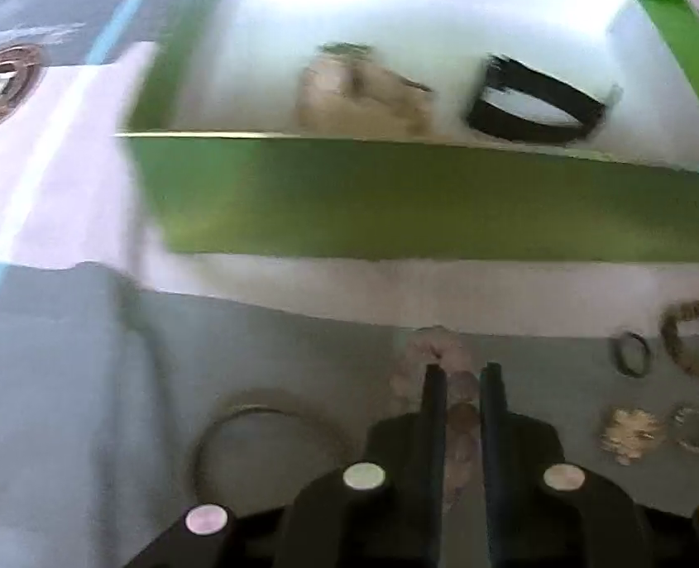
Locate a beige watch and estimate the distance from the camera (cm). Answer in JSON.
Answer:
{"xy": [360, 102], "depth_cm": 20.8}

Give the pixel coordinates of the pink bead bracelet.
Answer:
(434, 346)

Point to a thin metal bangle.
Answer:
(261,435)

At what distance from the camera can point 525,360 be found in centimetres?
19.3

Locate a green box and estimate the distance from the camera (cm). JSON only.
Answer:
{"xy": [443, 213], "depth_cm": 18.0}

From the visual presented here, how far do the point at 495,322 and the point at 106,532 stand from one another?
174 millimetres

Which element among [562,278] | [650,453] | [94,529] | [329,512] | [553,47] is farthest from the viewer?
[553,47]

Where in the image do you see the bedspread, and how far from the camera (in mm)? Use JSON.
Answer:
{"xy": [45, 303], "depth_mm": 192}

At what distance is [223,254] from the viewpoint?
0.207 meters

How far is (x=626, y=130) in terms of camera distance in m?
0.256

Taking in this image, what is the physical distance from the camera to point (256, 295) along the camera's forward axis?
0.200 metres

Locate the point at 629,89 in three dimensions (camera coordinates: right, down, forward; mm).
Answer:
(176, -126, 275)

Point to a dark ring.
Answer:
(631,352)

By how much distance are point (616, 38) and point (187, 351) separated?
0.341 m

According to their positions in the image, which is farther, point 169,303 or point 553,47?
point 553,47

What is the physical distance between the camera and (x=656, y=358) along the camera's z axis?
19.4cm

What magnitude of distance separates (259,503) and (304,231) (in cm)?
10.0

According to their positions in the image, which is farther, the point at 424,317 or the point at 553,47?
the point at 553,47

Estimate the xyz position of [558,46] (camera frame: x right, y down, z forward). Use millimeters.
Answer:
(133, -157, 288)

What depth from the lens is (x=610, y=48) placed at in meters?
0.295

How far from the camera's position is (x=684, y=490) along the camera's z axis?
6.56 inches

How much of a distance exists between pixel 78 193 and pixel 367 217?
0.472 feet

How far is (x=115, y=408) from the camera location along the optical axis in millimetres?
172
